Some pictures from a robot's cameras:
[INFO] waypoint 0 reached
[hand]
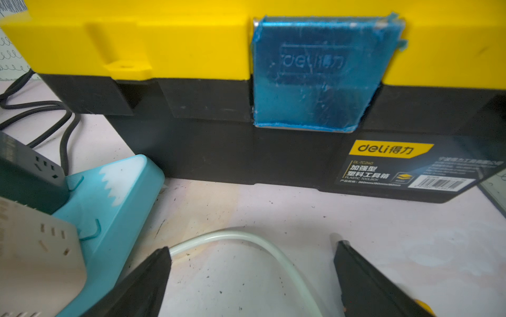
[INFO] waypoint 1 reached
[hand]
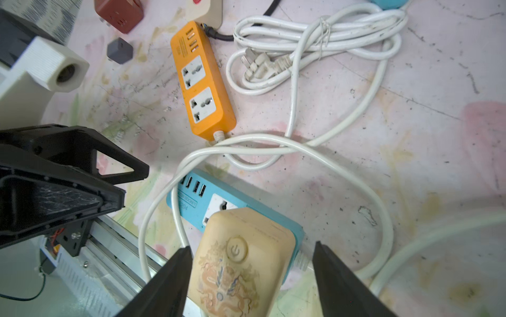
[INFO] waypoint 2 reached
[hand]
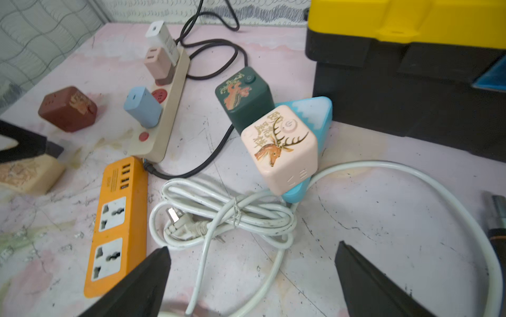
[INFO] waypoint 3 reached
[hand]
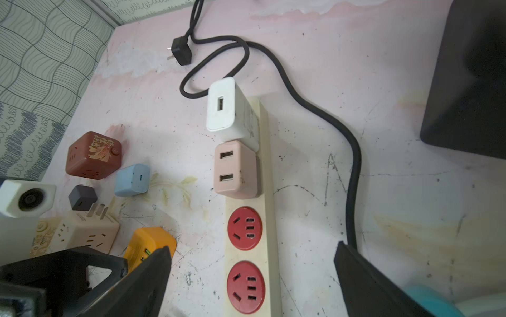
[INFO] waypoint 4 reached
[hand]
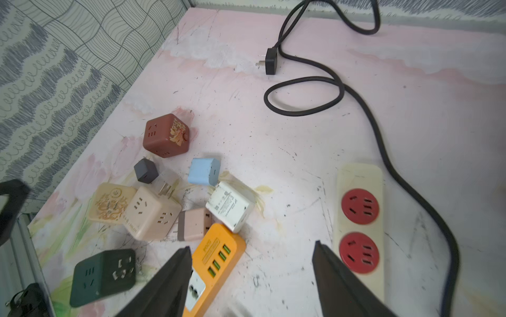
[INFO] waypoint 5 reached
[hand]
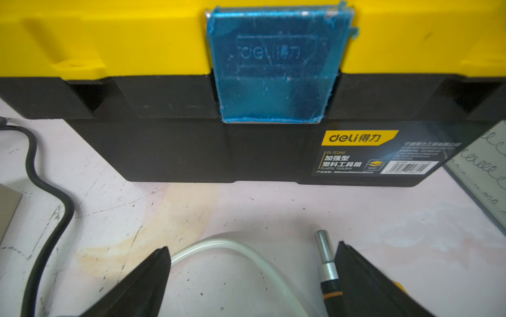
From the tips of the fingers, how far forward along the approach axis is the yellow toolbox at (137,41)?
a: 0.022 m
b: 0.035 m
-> b
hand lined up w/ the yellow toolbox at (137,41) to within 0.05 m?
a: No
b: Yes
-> a
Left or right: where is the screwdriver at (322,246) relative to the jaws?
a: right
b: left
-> a
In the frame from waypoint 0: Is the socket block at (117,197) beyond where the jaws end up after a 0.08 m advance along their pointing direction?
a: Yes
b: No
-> b
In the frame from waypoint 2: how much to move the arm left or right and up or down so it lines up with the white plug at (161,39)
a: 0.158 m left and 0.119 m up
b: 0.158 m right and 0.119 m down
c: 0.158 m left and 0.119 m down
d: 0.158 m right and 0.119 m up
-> a
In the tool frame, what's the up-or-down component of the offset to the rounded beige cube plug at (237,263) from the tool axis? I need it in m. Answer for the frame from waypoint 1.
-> 0.015 m down
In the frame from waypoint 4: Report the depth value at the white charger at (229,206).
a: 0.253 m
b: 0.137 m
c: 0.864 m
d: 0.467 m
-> a
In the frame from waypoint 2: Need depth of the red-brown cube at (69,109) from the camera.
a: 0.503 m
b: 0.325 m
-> b
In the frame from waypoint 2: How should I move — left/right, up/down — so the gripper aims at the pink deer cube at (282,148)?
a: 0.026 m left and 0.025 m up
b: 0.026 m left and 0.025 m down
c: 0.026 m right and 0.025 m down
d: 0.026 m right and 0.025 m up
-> d
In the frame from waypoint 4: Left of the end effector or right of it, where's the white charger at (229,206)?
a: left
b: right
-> a
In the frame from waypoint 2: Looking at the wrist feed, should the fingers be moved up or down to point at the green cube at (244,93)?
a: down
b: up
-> b
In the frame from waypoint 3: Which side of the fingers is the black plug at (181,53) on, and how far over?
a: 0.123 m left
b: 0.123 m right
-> a
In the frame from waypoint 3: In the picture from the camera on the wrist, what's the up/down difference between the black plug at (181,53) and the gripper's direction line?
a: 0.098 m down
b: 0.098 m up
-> b
